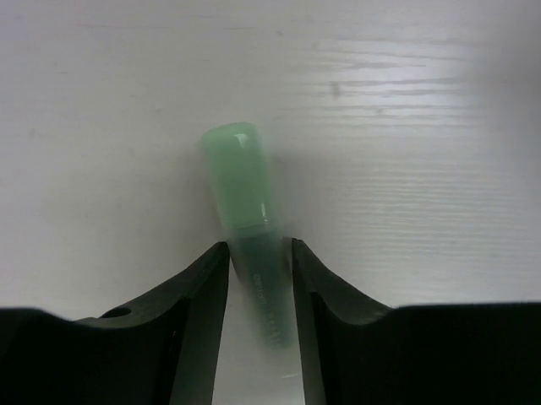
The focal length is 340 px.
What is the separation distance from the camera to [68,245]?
0.167 metres

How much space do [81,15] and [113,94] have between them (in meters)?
0.036

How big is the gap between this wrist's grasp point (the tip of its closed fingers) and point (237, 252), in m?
0.012

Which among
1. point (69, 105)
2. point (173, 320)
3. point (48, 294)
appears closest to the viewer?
point (173, 320)

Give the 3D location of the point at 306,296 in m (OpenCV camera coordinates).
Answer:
(0.010, 0.026, 0.096)

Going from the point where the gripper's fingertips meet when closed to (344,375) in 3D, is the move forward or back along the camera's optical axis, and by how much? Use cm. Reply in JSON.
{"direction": "back", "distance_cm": 9.2}

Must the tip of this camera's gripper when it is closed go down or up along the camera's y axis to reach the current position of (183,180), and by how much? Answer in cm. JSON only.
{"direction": "up", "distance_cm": 3.0}

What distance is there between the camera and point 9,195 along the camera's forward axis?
16.6 cm

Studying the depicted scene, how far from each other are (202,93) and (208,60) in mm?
14

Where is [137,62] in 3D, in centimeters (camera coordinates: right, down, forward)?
(-6.0, -6.3, 14.7)

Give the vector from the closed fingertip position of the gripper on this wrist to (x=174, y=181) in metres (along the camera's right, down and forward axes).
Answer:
(-0.040, -0.030, 0.005)

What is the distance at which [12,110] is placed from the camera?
0.158 metres

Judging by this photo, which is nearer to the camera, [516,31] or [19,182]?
[516,31]

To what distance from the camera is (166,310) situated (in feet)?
0.246

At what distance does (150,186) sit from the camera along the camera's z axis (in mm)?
156

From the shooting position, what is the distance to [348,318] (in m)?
0.064

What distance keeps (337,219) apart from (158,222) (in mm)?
84

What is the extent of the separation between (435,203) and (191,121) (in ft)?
0.368

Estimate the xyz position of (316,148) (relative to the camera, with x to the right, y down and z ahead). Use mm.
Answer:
(19, -25, 144)

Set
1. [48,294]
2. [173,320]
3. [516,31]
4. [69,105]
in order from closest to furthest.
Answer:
1. [173,320]
2. [516,31]
3. [69,105]
4. [48,294]

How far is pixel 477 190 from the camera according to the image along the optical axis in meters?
0.139

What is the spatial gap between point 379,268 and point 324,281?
6.4 centimetres

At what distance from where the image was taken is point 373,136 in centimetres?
14.0

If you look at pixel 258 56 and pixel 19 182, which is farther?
pixel 19 182

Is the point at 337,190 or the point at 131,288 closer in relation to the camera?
the point at 337,190

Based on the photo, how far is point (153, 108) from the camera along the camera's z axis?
15.0 centimetres

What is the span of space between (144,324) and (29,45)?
15.8cm
